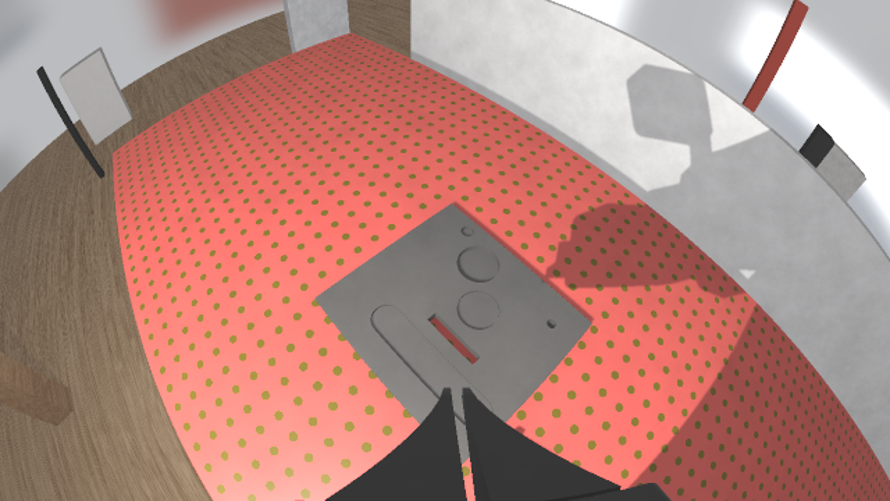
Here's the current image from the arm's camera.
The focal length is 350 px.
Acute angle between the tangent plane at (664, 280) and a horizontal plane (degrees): 0 deg
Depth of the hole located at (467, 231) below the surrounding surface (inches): 0.2 in
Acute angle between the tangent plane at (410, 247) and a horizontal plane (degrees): 0 deg
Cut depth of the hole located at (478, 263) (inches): 0.3 in
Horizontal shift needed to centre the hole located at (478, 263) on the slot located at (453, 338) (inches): 3.3 in
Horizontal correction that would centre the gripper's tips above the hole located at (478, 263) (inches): 6.3 in
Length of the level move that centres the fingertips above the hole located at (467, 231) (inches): 7.8 in
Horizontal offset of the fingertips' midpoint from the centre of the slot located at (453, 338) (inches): 3.1 in
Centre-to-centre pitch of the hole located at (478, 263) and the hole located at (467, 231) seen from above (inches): 1.6 in
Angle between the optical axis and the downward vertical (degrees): 34 deg
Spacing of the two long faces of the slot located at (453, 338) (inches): 0.4 in
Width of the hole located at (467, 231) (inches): 0.5 in
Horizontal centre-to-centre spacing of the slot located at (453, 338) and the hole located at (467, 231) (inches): 4.8 in
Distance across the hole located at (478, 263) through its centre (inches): 1.7 in
